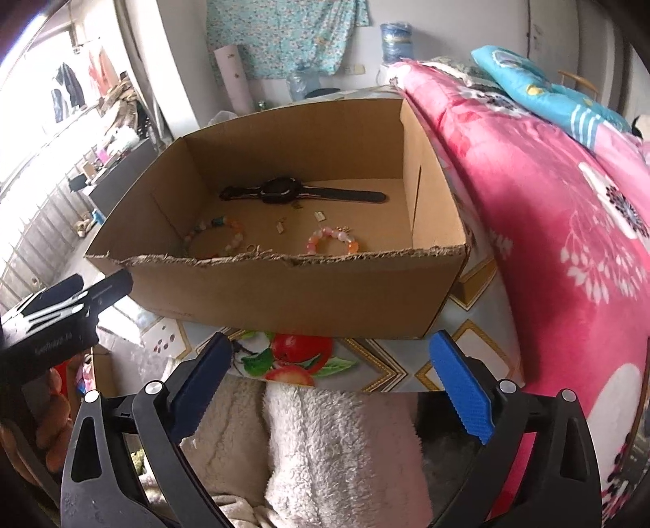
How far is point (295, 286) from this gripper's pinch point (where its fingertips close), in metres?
0.041

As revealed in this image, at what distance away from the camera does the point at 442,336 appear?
9.9 centimetres

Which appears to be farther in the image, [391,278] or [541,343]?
[541,343]

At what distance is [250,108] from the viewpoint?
1.928 m

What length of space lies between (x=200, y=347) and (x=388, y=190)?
303 millimetres

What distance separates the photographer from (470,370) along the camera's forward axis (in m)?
0.076

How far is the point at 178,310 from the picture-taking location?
21.8 cm

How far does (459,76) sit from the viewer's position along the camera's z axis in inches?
20.25

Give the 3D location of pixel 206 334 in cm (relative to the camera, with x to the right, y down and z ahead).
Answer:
(-13.5, 6.0, 23.6)

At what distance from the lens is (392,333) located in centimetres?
20.1

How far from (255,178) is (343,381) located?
0.311 meters

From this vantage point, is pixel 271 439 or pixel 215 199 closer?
pixel 271 439

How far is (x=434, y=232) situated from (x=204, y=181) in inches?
14.42

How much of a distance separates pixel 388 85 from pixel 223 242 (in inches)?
29.46

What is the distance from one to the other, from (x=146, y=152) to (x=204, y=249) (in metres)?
1.743

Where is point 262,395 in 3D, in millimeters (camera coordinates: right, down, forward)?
(-80, 130, 249)

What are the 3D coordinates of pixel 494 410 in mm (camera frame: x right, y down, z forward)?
(51, 43, 61)

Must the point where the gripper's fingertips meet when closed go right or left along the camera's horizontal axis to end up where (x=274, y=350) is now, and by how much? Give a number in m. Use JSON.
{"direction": "left", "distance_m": 0.057}

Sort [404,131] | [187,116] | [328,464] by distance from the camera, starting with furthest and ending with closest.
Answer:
[187,116] → [404,131] → [328,464]

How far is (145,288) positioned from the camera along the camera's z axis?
180mm

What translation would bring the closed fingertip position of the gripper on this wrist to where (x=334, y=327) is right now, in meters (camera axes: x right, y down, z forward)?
(-0.002, 0.003, 0.068)

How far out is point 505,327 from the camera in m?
0.209

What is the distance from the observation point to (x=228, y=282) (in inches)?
5.69

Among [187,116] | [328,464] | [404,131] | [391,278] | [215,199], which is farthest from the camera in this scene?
[187,116]

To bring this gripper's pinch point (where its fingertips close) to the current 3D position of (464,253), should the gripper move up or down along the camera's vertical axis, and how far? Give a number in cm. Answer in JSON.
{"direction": "up", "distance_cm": 4.7}

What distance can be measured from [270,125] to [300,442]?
1.185ft

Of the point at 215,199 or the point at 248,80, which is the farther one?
the point at 248,80
